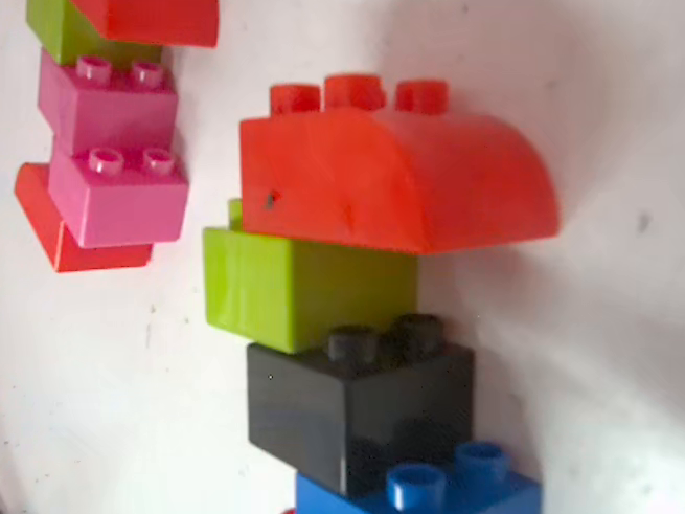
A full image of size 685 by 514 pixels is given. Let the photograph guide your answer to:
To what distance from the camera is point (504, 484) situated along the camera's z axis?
0.406ft

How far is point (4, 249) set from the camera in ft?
1.346

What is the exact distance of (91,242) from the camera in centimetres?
21.3

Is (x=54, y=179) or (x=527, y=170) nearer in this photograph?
(x=527, y=170)

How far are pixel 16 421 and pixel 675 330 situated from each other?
0.418 meters

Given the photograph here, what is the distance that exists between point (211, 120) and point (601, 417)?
0.139 meters

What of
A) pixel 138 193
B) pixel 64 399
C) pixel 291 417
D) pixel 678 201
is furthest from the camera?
pixel 64 399

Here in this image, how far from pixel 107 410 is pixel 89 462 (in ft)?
0.140

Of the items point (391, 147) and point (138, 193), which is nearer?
point (391, 147)

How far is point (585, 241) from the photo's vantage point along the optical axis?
4.53 inches

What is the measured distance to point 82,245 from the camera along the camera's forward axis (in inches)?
8.40

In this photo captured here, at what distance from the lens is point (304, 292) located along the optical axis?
0.130 m

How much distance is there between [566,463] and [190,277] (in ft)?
0.467

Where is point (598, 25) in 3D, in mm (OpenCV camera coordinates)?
(39, -32, 109)

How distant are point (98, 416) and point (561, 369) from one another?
24.4 centimetres

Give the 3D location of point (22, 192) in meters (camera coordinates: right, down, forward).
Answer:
(-0.114, -0.021, 0.251)

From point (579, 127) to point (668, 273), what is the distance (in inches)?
1.01

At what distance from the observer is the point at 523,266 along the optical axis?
0.125m

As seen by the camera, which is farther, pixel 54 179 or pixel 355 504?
pixel 54 179

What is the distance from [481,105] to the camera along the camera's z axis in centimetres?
12.9

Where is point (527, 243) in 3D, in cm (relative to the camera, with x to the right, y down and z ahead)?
(3.2, -0.2, 12.4)

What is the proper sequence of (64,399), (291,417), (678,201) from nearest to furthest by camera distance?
(678,201)
(291,417)
(64,399)

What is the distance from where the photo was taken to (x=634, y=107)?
106mm
